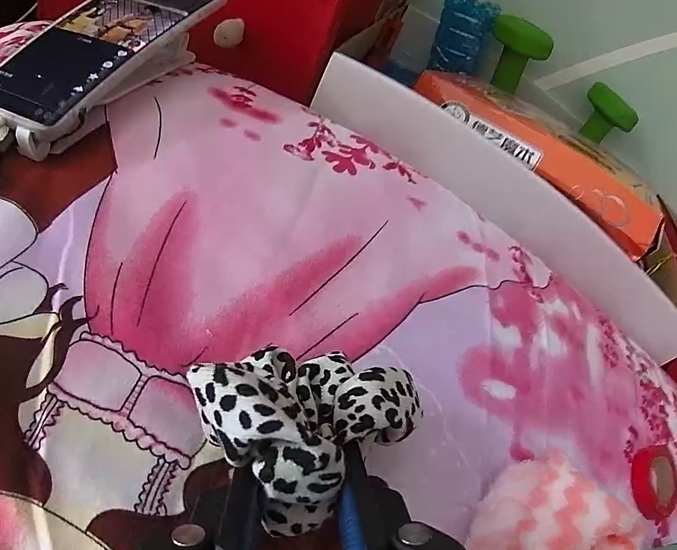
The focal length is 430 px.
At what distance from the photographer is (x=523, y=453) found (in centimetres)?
18.1

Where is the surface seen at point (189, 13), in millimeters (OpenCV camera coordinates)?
(-83, -163, 214)

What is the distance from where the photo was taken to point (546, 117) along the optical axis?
391 mm

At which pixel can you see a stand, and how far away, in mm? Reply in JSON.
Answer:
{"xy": [142, 75], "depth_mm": 228}

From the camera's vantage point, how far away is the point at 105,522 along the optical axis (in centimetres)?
10.0

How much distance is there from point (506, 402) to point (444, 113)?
0.627 feet

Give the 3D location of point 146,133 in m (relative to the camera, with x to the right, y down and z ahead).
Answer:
(-0.097, -0.078, 0.202)

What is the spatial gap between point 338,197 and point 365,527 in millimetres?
178

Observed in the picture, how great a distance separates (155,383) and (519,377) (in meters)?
0.175

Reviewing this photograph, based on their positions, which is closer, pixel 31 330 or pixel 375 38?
pixel 31 330

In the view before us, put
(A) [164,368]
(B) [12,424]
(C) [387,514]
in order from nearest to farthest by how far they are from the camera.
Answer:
(C) [387,514]
(B) [12,424]
(A) [164,368]

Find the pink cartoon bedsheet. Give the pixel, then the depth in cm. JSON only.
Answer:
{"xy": [227, 214], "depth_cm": 19.0}

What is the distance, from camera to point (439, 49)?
1.521 ft

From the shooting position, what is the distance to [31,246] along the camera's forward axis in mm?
138

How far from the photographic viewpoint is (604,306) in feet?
1.029

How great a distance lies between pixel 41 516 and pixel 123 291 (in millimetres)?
87

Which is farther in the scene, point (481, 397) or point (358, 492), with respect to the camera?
point (481, 397)

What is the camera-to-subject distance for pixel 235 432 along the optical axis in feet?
0.318

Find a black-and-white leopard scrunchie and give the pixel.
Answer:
[307,417]

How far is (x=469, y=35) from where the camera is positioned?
43.9cm
